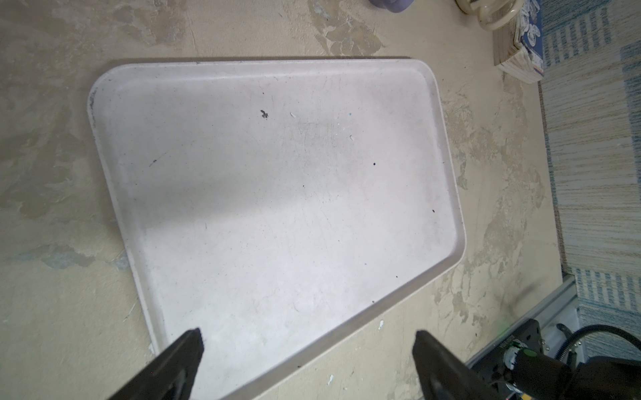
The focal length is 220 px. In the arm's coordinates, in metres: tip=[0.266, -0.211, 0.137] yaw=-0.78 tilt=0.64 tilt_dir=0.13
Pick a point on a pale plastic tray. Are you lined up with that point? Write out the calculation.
Pale plastic tray: at (281, 238)
Going straight down, the gripper lands at: (249, 255)
Offset right in the image ≈ 0.030 m
Offset up in the image ≈ 0.013 m
Image right, in the arm's axes = (cos(yaw), sin(yaw)) = (cos(-0.78), sin(-0.78)) = (0.711, -0.703)
Image up, in the arm's axes = (-sin(yaw), cos(yaw)) = (0.703, 0.711)
Move = offset right × image right + offset up × image up = 0.030 × (0.711, -0.703) + 0.013 × (0.703, 0.711) = (0.030, -0.012) m
Goal = tip + move = (0.266, -0.211) + (0.030, -0.012) = (0.296, -0.223) m
Length of the move = √(0.030² + (-0.012)²) = 0.032 m
Lined up (within 0.02 m)? 0.032 ≥ 0.02, so no
